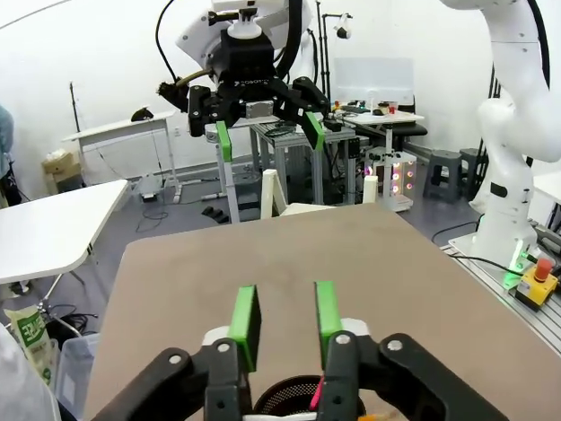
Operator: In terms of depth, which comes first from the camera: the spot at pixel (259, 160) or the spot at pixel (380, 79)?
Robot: spot at pixel (380, 79)
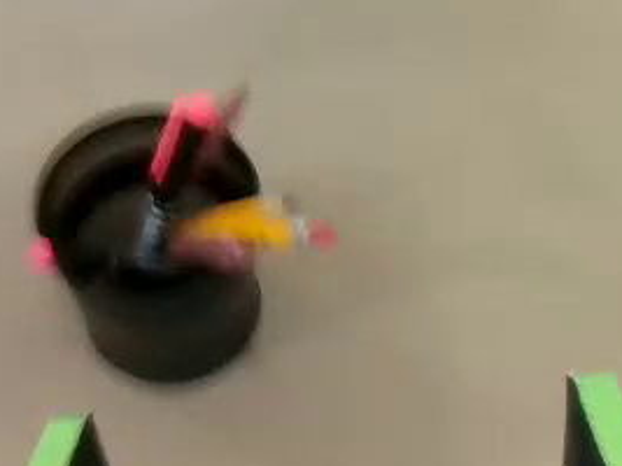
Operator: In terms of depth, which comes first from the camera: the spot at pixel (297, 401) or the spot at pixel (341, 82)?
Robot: spot at pixel (297, 401)
